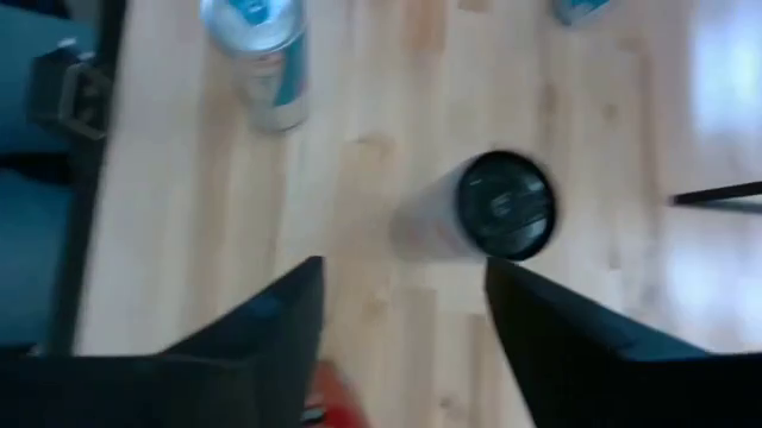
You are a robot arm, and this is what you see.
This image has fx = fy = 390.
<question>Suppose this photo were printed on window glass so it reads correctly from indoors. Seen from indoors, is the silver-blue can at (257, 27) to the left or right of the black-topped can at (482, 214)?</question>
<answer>left</answer>
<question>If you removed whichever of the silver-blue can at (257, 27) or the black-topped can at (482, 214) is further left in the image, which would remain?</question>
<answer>the black-topped can</answer>
